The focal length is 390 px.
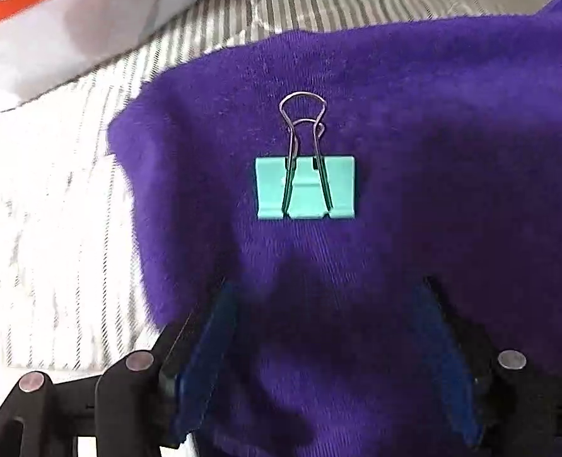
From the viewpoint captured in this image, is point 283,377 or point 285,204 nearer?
point 283,377

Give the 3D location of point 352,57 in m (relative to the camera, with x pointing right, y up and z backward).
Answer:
(0.034, 0.084, -0.175)

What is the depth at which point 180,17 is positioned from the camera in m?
0.246

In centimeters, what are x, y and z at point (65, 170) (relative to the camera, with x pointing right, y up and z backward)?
(-12.6, 3.0, -20.0)

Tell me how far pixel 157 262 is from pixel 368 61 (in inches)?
5.36

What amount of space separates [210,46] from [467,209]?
18.6 cm

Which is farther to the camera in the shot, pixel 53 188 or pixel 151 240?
pixel 53 188

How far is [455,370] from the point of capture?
0.078m

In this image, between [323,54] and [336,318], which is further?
[323,54]

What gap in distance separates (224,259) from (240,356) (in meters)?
0.040

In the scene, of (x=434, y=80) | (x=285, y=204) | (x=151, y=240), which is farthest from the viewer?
(x=434, y=80)

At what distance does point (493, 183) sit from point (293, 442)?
142 mm

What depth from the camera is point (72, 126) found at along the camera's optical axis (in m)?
0.213

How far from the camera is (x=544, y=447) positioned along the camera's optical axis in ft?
0.156

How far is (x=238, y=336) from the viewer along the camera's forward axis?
0.478 ft

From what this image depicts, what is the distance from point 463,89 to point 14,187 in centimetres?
27.4

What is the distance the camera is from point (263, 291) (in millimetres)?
153

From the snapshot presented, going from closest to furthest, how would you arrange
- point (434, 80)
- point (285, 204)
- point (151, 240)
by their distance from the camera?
point (151, 240) < point (285, 204) < point (434, 80)

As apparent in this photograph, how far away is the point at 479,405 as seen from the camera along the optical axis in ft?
0.213

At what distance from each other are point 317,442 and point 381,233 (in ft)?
0.289

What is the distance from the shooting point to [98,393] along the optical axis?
0.227 feet

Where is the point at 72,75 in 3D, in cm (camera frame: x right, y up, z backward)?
(-14.7, 9.9, -22.3)

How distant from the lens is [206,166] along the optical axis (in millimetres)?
169
